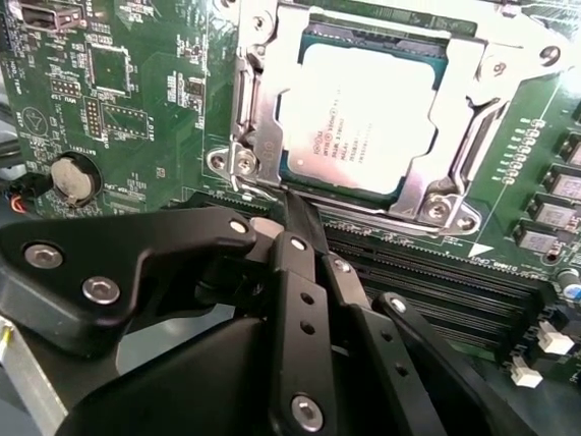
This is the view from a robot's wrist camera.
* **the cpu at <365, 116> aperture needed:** 0.047 metres
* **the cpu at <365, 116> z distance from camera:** 0.127 metres
